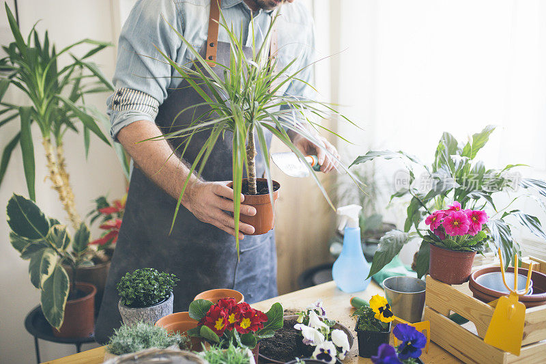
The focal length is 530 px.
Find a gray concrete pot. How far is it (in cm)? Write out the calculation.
Pixel: (146, 312)
Opposite edges: (121, 316), (172, 307)
Size in pixels = √((172 - 121)² + (316 - 307)²) = 52 px
True size ≈ 12.0 cm
Distance from the camera = focal length · true size / size in pixels = 530 · 12.0 / 52 = 122.3 cm
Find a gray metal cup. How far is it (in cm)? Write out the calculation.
Pixel: (405, 297)
Opposite edges: (394, 276), (418, 321)
Size in pixels = √((418 - 394)² + (321 - 276)²) = 51 px
True size ≈ 13.4 cm
Distance from the camera = focal length · true size / size in pixels = 530 · 13.4 / 51 = 139.3 cm
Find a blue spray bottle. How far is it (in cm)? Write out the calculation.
Pixel: (351, 253)
Opposite edges: (349, 205), (351, 291)
Size in pixels = √((351 - 349)² + (291 - 205)²) = 86 px
True size ≈ 26.8 cm
Distance from the camera = focal length · true size / size in pixels = 530 · 26.8 / 86 = 165.2 cm
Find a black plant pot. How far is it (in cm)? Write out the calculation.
Pixel: (371, 341)
Opposite edges: (358, 348), (392, 326)
Size in pixels = √((392 - 358)² + (348 - 326)²) = 40 px
True size ≈ 9.5 cm
Distance from the camera = focal length · true size / size in pixels = 530 · 9.5 / 40 = 125.9 cm
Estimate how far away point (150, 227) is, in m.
1.734
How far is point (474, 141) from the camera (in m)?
1.464
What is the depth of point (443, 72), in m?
1.995
